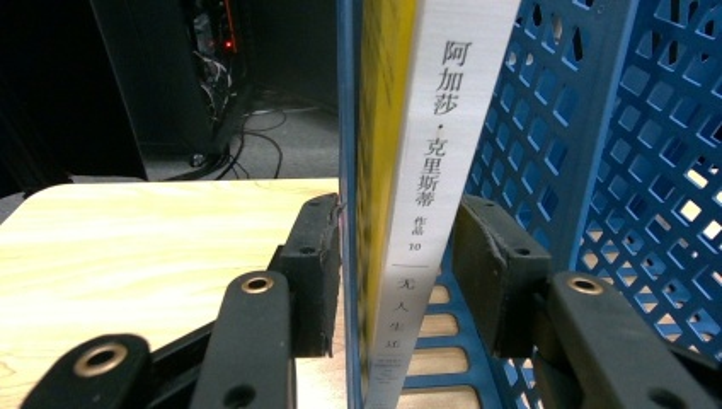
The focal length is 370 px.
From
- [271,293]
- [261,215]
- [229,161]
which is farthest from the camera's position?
[229,161]

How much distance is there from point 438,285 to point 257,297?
21.4 centimetres

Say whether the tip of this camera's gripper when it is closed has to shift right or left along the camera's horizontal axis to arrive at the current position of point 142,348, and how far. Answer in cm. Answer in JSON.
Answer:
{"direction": "left", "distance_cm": 4.3}

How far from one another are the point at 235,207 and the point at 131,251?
8.6 cm

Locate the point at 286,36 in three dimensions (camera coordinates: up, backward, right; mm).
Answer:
(726, -1589, -321)

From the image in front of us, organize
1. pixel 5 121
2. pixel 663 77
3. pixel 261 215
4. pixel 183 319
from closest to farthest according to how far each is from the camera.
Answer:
pixel 663 77 → pixel 183 319 → pixel 261 215 → pixel 5 121

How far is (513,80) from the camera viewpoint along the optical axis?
0.180 metres

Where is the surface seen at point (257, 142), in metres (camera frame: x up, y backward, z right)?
(0.272, -1.598, -0.447)

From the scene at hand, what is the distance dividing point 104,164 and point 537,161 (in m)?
1.358

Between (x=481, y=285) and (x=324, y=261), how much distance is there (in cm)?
3.6

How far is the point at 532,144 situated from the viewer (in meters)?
0.163

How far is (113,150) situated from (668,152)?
134.4 cm

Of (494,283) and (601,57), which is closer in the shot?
(494,283)

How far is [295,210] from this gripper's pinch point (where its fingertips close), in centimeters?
22.0

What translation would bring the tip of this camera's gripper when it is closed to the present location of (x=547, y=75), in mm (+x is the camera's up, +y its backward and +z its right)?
(64, -46, 71)

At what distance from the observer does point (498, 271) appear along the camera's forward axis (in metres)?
0.076

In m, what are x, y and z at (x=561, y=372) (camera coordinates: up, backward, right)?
(-0.029, -0.065, 0.035)

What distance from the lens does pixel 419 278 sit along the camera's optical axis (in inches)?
3.41

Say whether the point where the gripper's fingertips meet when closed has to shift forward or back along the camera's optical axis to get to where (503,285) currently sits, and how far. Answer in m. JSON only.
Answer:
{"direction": "back", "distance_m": 0.040}

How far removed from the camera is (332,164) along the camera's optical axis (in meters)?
1.490

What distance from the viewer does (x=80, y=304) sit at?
24.7 cm

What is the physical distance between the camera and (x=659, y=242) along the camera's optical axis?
193 mm

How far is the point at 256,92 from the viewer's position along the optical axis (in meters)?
1.859

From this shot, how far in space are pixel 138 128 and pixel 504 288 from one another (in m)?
1.514

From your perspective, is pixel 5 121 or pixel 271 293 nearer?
pixel 271 293

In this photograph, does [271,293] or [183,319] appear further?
[183,319]

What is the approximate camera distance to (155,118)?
50.94 inches
